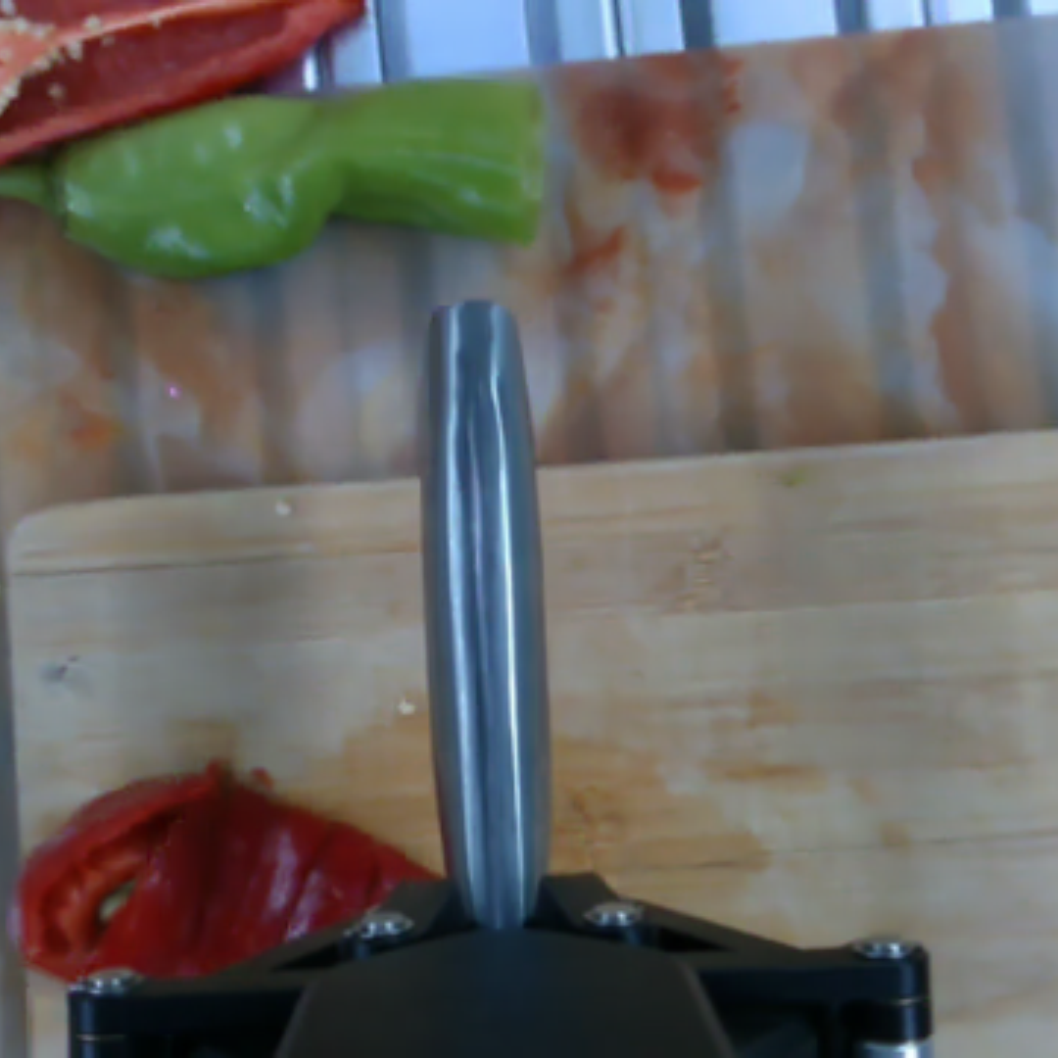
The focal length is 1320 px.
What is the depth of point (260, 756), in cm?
32.8
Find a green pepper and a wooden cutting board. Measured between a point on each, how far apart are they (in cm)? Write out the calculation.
Green pepper: at (201, 192), depth ≈ 32.5 cm
Wooden cutting board: at (985, 686), depth ≈ 31.9 cm
Gap in the image plane ≈ 22.4 cm
Depth gap = 32.5 − 31.9 = 0.6 cm
Total distance = √(gap in the image plane² + depth gap²) = √(22.4² + 0.6²) = 22.4 cm
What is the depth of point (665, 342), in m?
0.344
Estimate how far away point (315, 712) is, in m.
0.327
